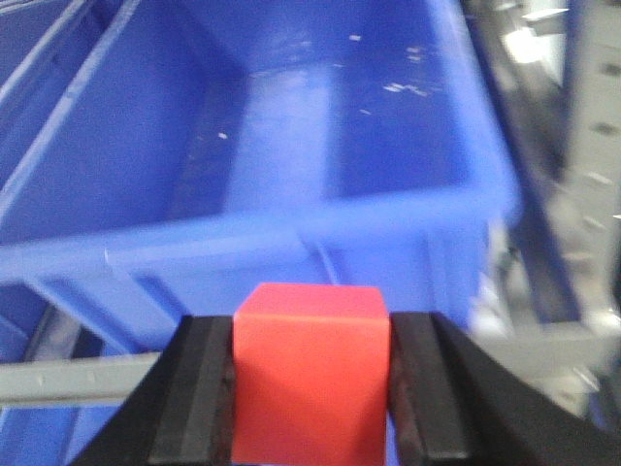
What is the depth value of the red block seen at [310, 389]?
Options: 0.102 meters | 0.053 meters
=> 0.102 meters
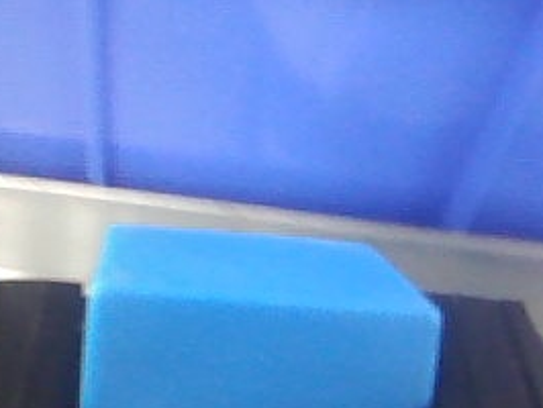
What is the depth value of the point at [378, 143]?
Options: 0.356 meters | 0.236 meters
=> 0.356 meters
